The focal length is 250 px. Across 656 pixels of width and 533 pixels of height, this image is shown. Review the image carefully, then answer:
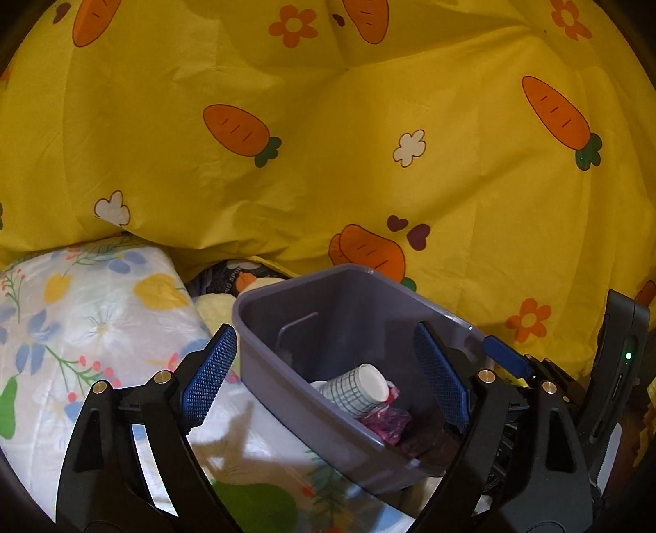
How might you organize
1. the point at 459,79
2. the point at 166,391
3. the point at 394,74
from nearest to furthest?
the point at 166,391 < the point at 459,79 < the point at 394,74

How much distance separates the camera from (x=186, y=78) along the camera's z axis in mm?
272

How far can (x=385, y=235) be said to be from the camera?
42.7cm

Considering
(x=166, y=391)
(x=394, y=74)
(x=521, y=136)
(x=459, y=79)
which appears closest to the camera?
(x=166, y=391)

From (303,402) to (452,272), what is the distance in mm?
337

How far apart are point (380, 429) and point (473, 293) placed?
0.266m

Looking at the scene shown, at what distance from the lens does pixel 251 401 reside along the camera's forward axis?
19.9 cm

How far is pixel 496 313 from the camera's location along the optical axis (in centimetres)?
34.1

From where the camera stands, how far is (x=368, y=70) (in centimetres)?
37.0

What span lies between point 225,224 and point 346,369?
1.135 feet

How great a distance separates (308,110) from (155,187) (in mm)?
312

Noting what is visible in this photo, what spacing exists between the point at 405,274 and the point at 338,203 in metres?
0.185

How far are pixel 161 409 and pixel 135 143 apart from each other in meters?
0.370

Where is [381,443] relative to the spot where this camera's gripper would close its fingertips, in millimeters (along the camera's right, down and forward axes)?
(34, 72, -16)

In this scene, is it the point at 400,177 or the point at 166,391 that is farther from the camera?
the point at 400,177

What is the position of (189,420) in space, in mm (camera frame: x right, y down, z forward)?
(-46, 54, 62)

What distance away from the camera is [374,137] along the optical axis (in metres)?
0.402

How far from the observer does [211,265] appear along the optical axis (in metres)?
0.504

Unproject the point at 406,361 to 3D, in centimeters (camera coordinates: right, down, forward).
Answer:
(12.1, 14.8, 33.5)

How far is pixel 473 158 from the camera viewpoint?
0.305m

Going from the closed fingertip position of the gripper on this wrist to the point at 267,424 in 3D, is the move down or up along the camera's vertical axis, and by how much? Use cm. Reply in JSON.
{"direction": "down", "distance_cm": 11.0}

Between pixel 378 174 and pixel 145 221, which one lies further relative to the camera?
pixel 378 174

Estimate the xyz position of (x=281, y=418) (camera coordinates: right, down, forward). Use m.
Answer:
(-0.039, 0.140, 0.188)

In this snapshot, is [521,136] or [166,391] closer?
[166,391]

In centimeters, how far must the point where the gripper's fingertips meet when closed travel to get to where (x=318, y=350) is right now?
26.7

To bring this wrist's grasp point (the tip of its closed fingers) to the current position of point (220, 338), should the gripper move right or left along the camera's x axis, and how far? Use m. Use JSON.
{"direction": "left", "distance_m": 0.045}

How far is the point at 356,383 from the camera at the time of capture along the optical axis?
0.786 ft
